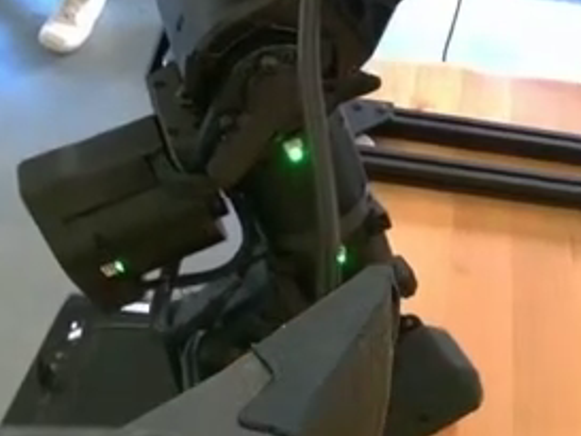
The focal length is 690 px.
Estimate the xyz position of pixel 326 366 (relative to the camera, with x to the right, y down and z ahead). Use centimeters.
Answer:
(0.4, 1.5, 7.3)

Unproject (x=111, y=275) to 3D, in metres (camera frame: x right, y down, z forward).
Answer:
(-0.072, 0.024, 0.313)

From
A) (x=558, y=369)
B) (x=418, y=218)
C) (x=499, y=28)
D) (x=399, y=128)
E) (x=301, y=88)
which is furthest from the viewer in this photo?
(x=499, y=28)

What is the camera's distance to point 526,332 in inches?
18.30

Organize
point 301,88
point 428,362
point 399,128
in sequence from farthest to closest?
point 399,128 → point 428,362 → point 301,88

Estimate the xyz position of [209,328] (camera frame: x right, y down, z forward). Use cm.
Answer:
(-3.7, 5.3, 35.4)

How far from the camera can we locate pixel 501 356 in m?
0.452

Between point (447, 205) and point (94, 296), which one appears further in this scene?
point (447, 205)

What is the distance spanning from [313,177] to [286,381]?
0.231m

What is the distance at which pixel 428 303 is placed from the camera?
1.586 feet

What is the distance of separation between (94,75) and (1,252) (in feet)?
1.996

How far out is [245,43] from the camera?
268mm

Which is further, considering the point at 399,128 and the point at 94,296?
the point at 399,128

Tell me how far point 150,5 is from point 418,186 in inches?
72.29

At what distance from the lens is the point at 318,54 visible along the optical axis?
0.820 feet

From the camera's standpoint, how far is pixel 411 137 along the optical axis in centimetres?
58.2

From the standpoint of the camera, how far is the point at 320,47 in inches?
9.89

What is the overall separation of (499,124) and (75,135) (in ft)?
4.612

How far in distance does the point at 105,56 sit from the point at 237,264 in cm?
180.0

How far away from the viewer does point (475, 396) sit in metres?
0.312

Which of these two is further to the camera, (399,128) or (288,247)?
(399,128)

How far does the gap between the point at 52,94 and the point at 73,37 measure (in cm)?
20.3

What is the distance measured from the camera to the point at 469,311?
47.7cm
